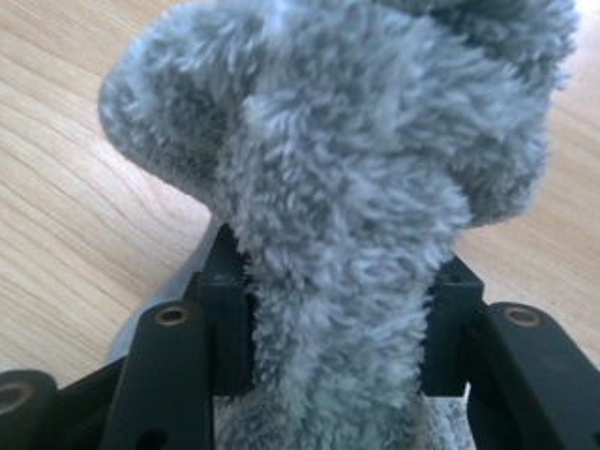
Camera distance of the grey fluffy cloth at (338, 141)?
About 6.3 cm.
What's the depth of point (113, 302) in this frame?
About 13.6 cm.
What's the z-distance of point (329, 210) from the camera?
About 6.6 cm.
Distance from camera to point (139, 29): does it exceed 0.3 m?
No.
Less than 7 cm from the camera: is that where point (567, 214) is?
No.
